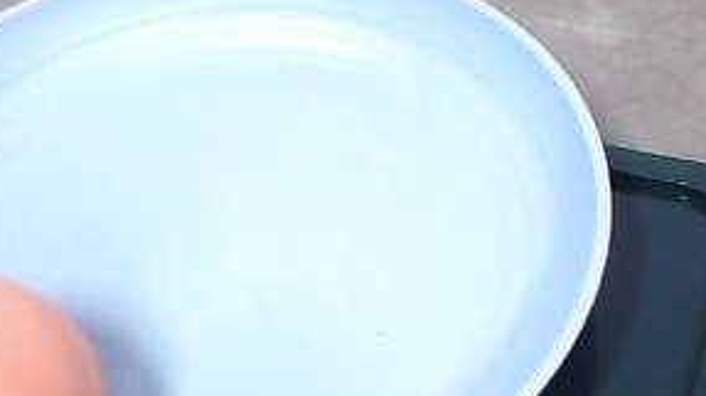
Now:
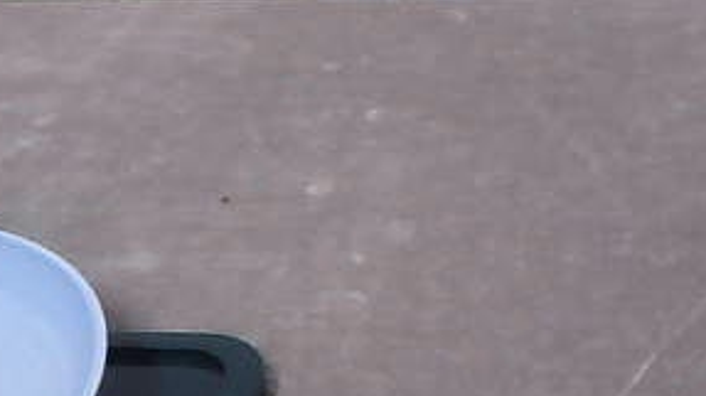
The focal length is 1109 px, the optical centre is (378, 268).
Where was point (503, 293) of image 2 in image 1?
out of view
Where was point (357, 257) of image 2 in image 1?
out of view
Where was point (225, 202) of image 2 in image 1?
out of view
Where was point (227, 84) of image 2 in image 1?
out of view
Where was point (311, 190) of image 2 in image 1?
out of view
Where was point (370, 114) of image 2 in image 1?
out of view
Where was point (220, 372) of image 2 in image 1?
out of view
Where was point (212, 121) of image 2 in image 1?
out of view
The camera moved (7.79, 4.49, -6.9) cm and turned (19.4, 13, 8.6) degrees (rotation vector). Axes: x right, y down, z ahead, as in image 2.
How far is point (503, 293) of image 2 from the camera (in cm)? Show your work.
Match in image 1: out of view, so can't triangulate
Estimated depth ≈ 40.0 cm
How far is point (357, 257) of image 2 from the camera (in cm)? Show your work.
Match in image 1: out of view, so can't triangulate
Estimated depth ≈ 42.6 cm
